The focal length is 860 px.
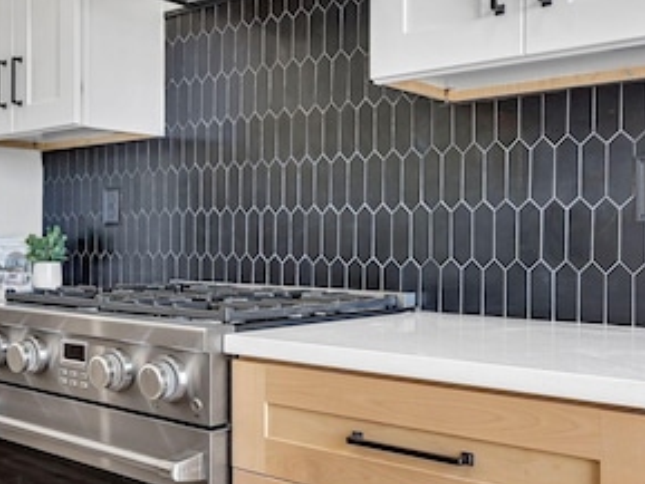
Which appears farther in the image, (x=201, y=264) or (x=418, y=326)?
(x=201, y=264)

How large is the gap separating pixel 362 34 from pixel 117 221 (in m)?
1.06

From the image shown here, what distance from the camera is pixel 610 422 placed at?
1.13 m

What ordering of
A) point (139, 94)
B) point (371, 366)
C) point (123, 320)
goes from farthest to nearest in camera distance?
1. point (139, 94)
2. point (123, 320)
3. point (371, 366)

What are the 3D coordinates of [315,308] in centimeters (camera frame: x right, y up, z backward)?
(-2, -14, -174)

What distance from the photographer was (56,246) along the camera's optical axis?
269 centimetres

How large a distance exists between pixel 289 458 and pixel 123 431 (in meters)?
0.37

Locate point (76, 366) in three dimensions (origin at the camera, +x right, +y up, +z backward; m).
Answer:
(-0.50, -0.26, -1.71)

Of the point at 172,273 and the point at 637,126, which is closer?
the point at 637,126

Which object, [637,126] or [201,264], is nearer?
[637,126]

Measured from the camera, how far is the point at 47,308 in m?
1.86

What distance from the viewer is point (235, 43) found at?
2.39 meters

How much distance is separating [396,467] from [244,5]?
1.48 m

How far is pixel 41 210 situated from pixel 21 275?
284 mm

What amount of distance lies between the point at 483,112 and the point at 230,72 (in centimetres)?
79

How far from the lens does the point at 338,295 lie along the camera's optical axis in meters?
2.03

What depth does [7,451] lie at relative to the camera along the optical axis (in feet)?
6.18

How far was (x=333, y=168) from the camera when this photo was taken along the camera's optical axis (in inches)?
85.9

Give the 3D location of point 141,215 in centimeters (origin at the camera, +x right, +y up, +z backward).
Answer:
(-57, 8, -265)

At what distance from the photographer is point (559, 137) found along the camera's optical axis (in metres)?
1.84

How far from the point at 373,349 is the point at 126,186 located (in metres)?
1.56

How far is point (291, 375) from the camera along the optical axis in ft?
4.75

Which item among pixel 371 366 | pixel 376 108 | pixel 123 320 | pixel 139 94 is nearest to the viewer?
pixel 371 366
